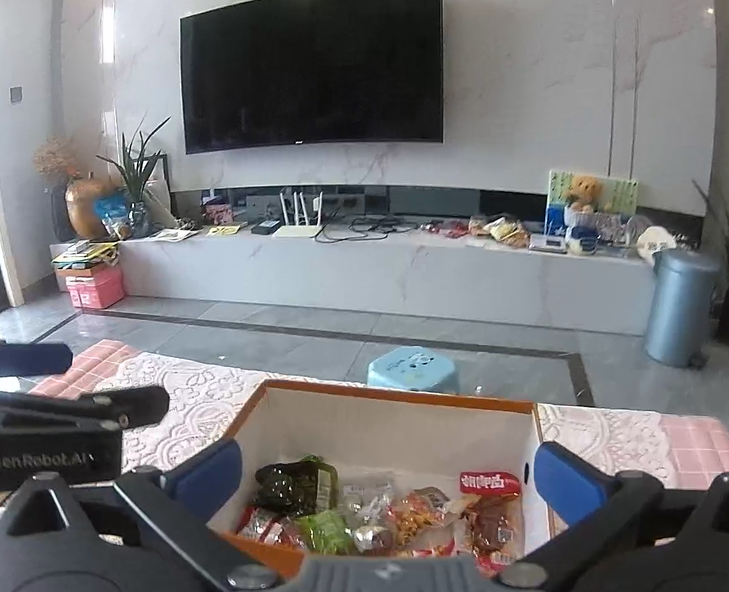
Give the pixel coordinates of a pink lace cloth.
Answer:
[193,394]

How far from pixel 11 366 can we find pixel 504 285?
5.406ft

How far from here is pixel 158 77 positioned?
1.932 meters

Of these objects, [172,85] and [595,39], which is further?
[172,85]

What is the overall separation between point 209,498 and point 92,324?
2.182 m

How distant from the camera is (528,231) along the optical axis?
69.84 inches

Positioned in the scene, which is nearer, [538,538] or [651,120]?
[538,538]

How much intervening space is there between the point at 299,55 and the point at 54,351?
1777mm

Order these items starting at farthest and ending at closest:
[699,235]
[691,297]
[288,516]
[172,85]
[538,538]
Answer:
1. [172,85]
2. [699,235]
3. [691,297]
4. [288,516]
5. [538,538]

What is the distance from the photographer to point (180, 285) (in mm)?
2048

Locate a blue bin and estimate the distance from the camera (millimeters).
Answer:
[680, 307], 1309 millimeters

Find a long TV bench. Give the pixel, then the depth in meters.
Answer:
[385, 271], 1.778 meters

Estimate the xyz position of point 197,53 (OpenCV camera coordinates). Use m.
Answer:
(-0.753, -1.094, 1.762)

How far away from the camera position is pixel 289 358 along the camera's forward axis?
156.1cm

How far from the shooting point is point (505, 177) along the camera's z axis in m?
1.755

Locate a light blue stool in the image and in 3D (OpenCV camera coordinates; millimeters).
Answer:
[414,367], at (129, 185, 1177)

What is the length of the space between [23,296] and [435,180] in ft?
8.031

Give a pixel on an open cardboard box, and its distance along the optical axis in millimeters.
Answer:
[396,422], 455 millimeters

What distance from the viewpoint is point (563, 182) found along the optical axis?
1.669 m

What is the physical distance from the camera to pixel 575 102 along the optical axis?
155.3 centimetres

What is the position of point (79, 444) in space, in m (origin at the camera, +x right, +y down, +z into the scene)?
(-0.090, 0.044, 0.119)

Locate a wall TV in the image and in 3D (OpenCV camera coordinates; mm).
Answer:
[313, 64], at (-214, -928, 1674)

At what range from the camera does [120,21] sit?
1.870m
